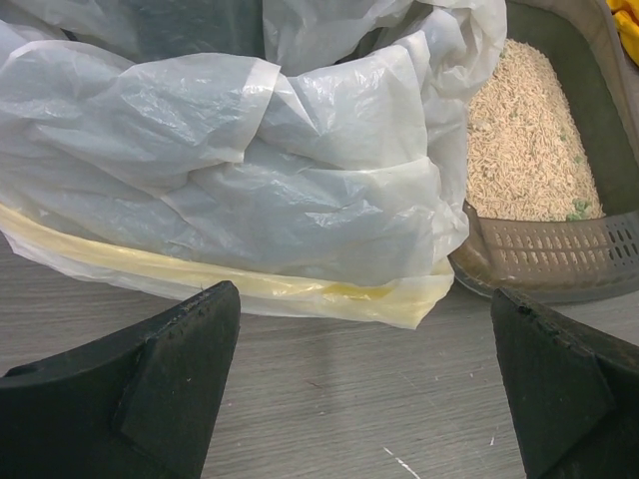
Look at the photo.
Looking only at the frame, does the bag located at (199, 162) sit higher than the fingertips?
Yes

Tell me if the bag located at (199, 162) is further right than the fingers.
No

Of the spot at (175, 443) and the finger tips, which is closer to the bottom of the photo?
The spot at (175, 443)

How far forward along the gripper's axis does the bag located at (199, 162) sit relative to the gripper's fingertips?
Approx. 27 mm

